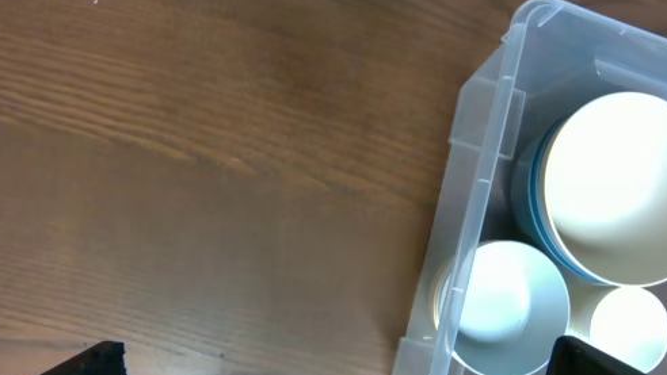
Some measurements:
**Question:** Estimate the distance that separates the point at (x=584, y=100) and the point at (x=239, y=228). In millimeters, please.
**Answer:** 362 millimeters.

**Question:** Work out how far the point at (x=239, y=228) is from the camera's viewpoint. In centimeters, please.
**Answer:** 42.1 centimeters.

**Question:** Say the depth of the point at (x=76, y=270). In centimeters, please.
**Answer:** 39.0 centimeters.

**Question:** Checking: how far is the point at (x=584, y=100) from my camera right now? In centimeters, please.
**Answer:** 44.0 centimeters.

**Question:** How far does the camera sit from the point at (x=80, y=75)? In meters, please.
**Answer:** 0.408 meters.

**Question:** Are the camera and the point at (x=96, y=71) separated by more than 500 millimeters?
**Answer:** No.

